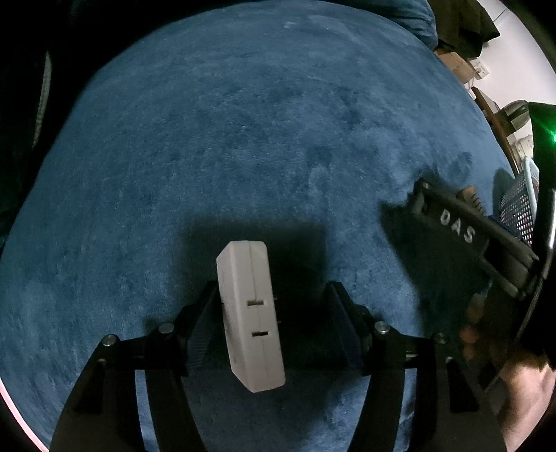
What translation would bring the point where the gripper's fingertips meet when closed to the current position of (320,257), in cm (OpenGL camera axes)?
(2.5, 2.0, 1.2)

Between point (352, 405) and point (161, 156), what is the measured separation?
20.2 centimetres

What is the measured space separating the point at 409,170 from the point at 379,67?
0.149 metres

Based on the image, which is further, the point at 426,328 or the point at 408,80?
the point at 408,80

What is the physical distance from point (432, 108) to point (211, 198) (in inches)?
10.34

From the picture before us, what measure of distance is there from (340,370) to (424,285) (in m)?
0.082

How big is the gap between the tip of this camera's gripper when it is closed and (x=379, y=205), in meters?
0.086

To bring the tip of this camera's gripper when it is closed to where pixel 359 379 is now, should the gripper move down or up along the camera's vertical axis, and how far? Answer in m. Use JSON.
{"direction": "down", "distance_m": 0.058}

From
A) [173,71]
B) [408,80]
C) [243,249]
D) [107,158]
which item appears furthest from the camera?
[408,80]

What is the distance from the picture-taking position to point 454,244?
133mm

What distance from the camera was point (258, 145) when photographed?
0.127 meters

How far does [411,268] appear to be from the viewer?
0.408ft

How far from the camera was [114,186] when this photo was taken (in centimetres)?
10.7

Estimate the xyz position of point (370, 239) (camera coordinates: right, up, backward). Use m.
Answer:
(0.059, -0.005, -0.125)

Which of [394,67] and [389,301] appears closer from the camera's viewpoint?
[389,301]

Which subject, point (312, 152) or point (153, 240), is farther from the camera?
point (312, 152)

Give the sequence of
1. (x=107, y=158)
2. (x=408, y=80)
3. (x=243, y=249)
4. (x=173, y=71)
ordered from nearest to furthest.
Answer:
1. (x=243, y=249)
2. (x=107, y=158)
3. (x=173, y=71)
4. (x=408, y=80)

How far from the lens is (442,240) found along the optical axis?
13.3 centimetres

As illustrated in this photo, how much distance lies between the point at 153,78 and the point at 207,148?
0.108 meters

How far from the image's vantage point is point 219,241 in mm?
112

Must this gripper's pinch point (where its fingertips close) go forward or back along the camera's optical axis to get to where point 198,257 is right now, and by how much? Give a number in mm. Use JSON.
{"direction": "back", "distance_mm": 22}

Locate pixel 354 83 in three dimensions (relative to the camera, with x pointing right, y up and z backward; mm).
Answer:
(73, 138, -156)

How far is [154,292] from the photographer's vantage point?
100 mm

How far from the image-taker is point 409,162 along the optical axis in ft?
0.474

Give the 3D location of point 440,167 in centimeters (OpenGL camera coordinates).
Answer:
(15.3, 5.9, -15.0)

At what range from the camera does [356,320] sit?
79mm

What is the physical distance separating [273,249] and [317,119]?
0.100 m
